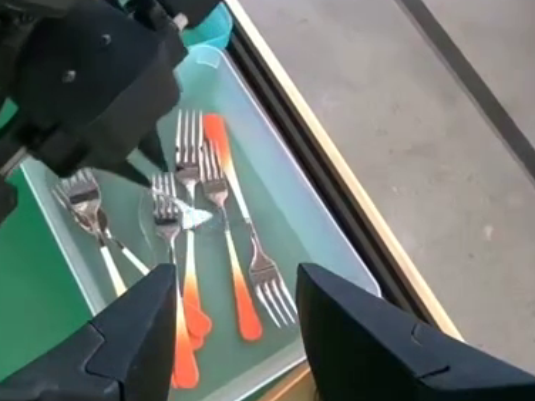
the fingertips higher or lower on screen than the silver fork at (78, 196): lower
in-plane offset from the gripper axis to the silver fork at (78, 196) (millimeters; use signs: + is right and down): (-119, 74)
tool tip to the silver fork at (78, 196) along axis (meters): 0.284
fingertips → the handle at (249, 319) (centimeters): 28.1
